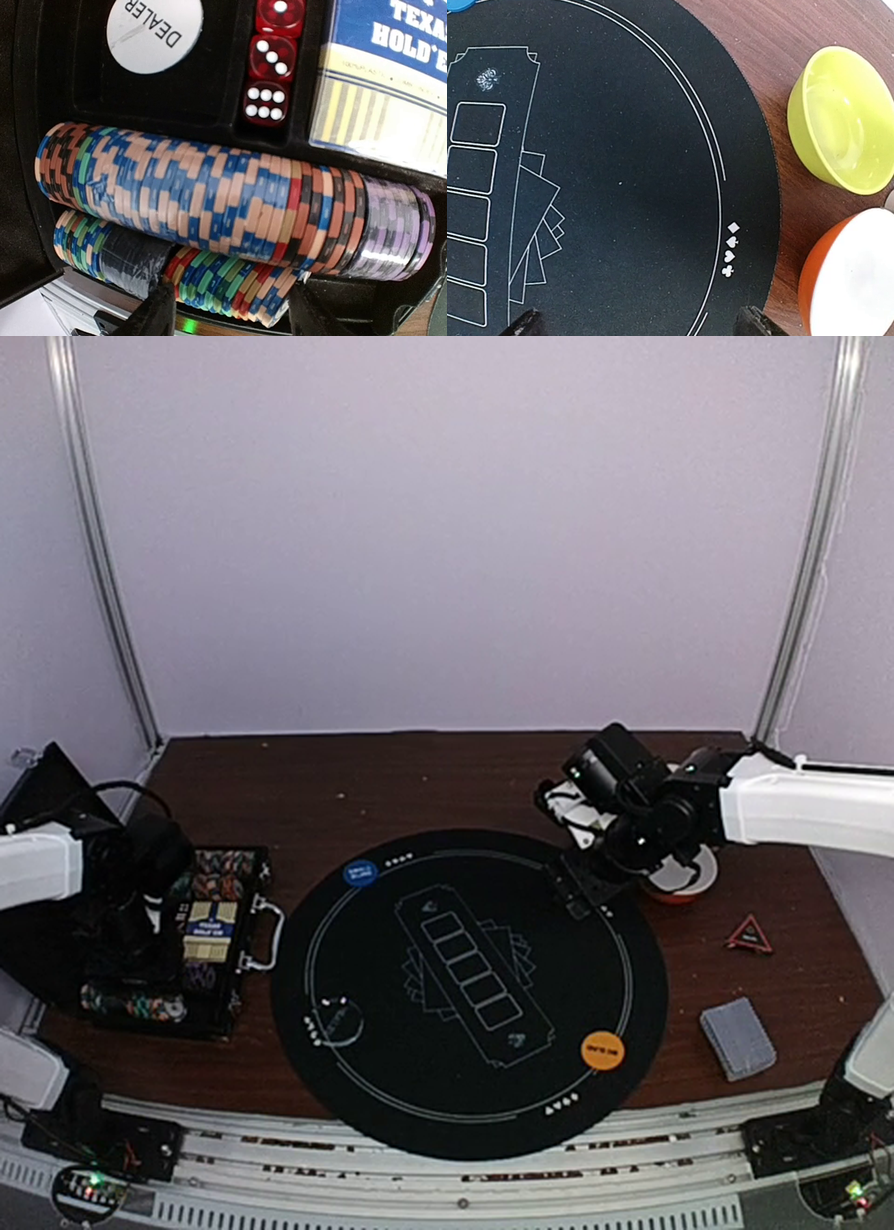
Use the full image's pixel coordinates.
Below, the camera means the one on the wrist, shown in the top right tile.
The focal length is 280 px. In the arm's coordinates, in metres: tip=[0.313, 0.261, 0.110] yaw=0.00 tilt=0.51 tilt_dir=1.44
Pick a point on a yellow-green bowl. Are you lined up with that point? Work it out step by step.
Yellow-green bowl: pixel (844, 120)
Going straight down, the gripper lands at: (631, 268)
Gap right in the picture ≈ 0.190 m
Gap up in the picture ≈ 0.109 m
Picture right, in the arm's axes = (cos(yaw), sin(yaw)) = (cos(0.00), sin(0.00)) = (1.000, 0.000)
Picture up, in the arm's axes = (-sin(yaw), cos(yaw)) = (0.000, 1.000)
Move = gap right · picture right + gap up · picture up = 0.190 · (1.000, 0.000) + 0.109 · (0.000, 1.000) = (0.190, 0.109) m
Target = tip + move = (0.313, 0.261) + (0.190, 0.109) = (0.503, 0.370) m
Length of the move = √(0.190² + 0.109²) = 0.219 m
Lined up (within 0.02 m)? 0.219 ≥ 0.02, so no
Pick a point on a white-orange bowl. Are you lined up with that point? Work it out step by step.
White-orange bowl: pixel (852, 286)
Going straight down, the gripper lands at: (631, 268)
Gap right in the picture ≈ 0.170 m
Gap up in the picture ≈ -0.028 m
Picture right, in the arm's axes = (cos(yaw), sin(yaw)) = (cos(0.00), sin(0.00)) = (1.000, 0.000)
Picture up, in the arm's axes = (-sin(yaw), cos(yaw)) = (0.000, 1.000)
Move = gap right · picture right + gap up · picture up = 0.170 · (1.000, 0.000) + (-0.028) · (0.000, 1.000) = (0.170, -0.028) m
Target = tip + move = (0.313, 0.261) + (0.170, -0.028) = (0.483, 0.233) m
Length of the move = √(0.170² + (-0.028)²) = 0.172 m
Lined up (within 0.02 m)? 0.172 ≥ 0.02, so no
